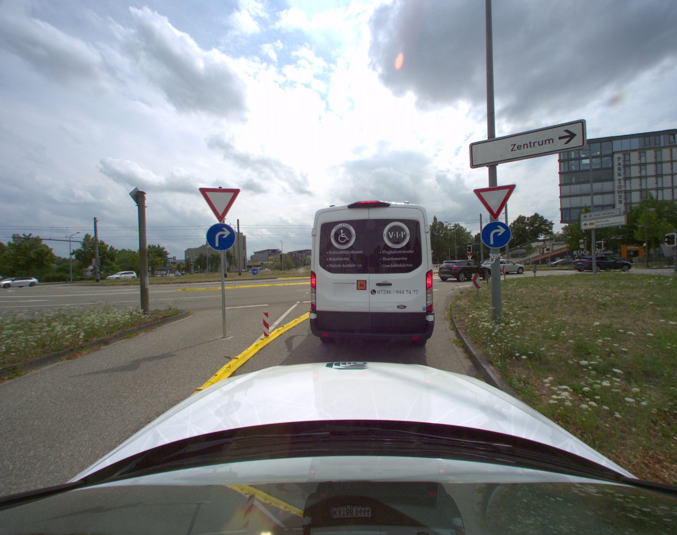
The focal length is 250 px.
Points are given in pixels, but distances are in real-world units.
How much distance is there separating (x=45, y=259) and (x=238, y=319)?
66.1 meters

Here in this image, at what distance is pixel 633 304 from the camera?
6.75 metres

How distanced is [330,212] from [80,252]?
74616 millimetres

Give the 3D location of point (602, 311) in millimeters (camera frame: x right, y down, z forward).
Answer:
(6357, 1093, 6215)

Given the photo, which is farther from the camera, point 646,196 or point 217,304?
point 646,196

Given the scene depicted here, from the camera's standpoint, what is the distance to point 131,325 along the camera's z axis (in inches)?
240

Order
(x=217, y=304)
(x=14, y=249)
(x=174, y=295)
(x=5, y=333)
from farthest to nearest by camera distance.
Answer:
(x=14, y=249)
(x=174, y=295)
(x=217, y=304)
(x=5, y=333)

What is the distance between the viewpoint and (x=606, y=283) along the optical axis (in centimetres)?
1320

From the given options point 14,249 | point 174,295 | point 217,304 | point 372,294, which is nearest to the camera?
point 372,294

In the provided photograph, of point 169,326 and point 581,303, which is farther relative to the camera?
point 581,303

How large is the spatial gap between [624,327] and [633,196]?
271ft

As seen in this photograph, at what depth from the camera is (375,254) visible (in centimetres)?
392

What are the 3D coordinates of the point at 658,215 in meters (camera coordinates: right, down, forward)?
(54.82, -8.58, 44.01)

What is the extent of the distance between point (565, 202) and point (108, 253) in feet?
354

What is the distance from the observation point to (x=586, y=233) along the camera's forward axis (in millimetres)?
50603

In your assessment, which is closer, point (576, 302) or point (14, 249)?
point (576, 302)

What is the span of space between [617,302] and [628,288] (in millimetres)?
5588

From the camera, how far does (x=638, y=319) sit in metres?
5.44

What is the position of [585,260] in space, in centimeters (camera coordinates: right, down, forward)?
(2354, -53, 2463)

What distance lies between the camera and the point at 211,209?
215 inches

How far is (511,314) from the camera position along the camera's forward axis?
6.22m

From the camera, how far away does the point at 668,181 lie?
56.7 m

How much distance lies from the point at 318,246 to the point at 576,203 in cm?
8082
